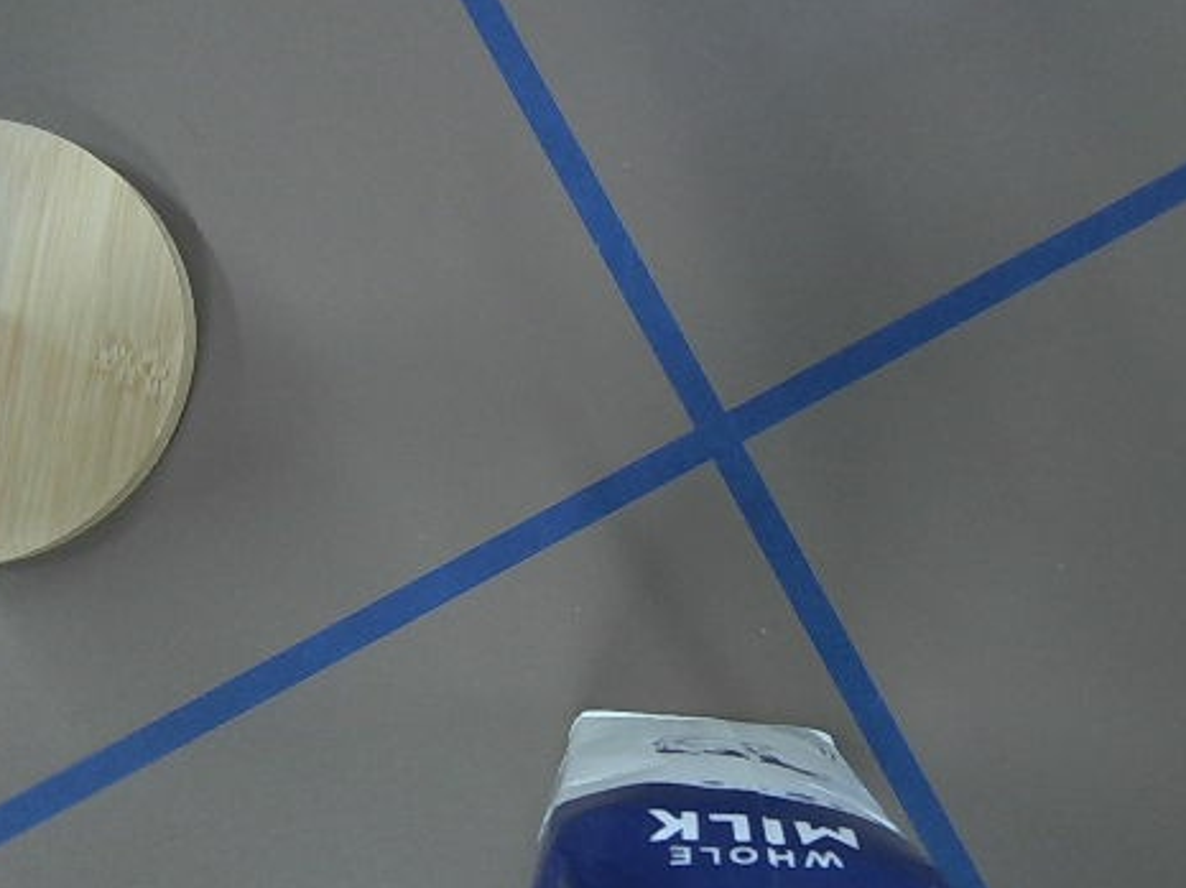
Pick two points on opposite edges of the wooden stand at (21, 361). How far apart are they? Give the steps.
Physical size ≈ 12.0 cm
Edge pixels: (21, 126), (21, 555)
Size in the image = 555 - 126 = 429 px
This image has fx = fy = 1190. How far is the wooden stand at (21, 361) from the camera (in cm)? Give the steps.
Distance = focal length × physical size / size in the image = 1190 × 12.0 / 429 = 33.3 cm
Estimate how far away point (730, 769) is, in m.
0.245
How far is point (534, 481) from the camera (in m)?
0.342
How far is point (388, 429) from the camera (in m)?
0.342
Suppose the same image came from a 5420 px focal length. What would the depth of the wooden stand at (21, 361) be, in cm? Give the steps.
Distance = focal length × physical size / size in the image = 5420 × 12.0 / 429 = 151.6 cm
